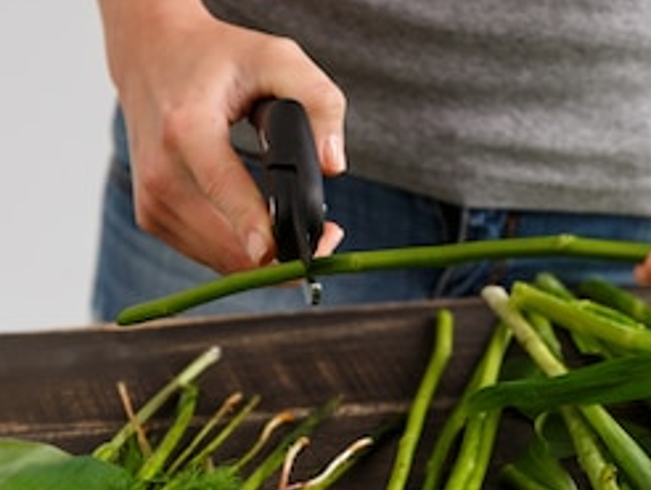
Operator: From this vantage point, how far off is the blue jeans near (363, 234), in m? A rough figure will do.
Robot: about 1.50 m
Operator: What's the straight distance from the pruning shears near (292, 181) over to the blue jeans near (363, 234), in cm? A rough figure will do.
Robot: about 39 cm
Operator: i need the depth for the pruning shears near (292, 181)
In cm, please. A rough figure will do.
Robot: about 111 cm
